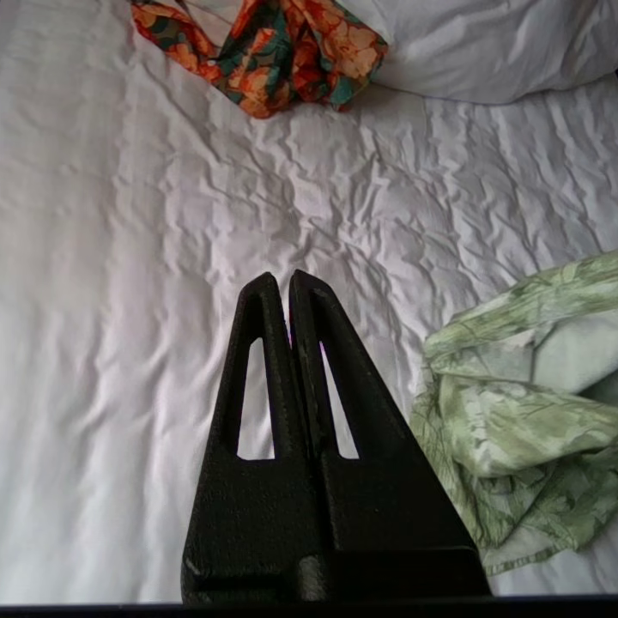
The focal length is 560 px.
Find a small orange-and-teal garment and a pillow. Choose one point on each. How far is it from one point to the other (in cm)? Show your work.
Small orange-and-teal garment: pixel (300, 52), depth ≈ 81.5 cm
Pillow: pixel (480, 50), depth ≈ 88.8 cm
Offset across the image ≈ 30.4 cm
Depth offset = 88.8 − 81.5 = 7.3 cm
Straight-line distance = √(offset across the image² + depth offset²) = √(30.4² + 7.3²) = 31.3 cm
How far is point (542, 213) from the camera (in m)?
0.87
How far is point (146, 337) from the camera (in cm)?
63.7
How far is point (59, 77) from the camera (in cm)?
79.4
